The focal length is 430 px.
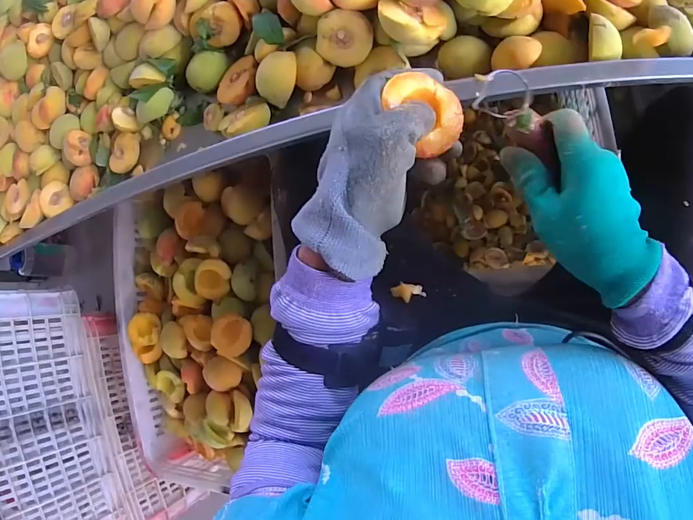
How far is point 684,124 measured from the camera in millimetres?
306

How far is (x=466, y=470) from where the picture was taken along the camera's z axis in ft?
0.63

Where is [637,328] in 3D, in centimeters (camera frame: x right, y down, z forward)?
(18.5, 4.4, 22.5)

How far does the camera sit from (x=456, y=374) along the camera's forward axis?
25.6cm

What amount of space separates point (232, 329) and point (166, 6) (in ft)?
1.45

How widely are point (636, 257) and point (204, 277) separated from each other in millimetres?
541

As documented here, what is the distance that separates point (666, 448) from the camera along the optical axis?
171 mm

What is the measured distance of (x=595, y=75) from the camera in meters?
0.31

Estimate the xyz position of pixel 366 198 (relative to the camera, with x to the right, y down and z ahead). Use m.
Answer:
(0.012, -0.039, 0.270)

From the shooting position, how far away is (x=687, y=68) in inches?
11.10

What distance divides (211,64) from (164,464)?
0.66m

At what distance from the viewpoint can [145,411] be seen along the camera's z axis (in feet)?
2.23

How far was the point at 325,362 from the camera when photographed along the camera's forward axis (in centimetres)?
31.2

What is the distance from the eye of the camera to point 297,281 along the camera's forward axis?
0.29 meters

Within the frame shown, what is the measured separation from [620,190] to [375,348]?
222mm

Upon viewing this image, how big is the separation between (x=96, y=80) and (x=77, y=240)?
0.82 meters

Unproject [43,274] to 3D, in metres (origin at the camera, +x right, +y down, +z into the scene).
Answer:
(-0.981, 0.039, 1.109)
